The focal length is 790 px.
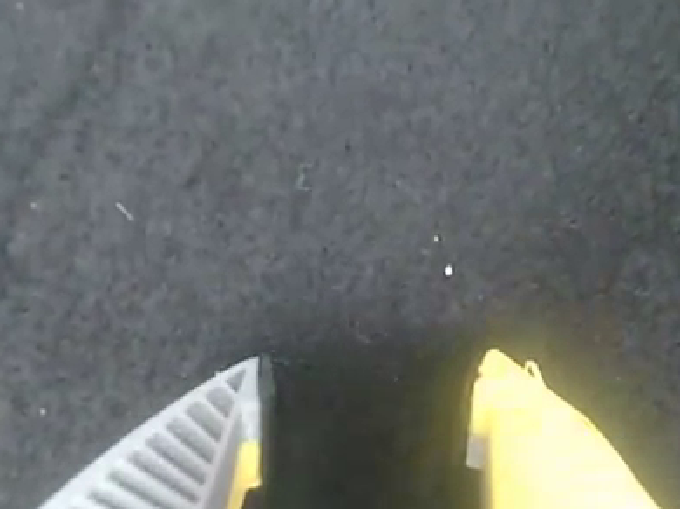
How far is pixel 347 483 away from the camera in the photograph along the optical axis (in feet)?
0.476

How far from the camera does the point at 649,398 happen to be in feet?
0.465

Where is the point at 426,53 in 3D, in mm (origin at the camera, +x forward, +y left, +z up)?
(133, -15, 34)

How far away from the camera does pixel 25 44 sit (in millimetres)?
134

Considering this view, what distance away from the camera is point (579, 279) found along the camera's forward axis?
5.45 inches

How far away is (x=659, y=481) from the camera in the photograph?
145mm

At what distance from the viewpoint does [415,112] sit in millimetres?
135

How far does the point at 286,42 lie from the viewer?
13.3cm

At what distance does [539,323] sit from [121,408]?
0.077 m

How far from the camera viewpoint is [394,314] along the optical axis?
14.1 cm

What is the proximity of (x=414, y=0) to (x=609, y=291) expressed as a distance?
0.060 meters

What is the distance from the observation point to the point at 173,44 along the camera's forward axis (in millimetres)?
133

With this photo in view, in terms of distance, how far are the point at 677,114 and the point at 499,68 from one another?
0.031 meters

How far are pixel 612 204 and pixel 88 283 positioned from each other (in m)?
0.093

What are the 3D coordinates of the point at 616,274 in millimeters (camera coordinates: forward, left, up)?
(138, -48, -4)

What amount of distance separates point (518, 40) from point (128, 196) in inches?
2.83

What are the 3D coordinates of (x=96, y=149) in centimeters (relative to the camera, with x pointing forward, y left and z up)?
(13.7, 4.2, 1.8)
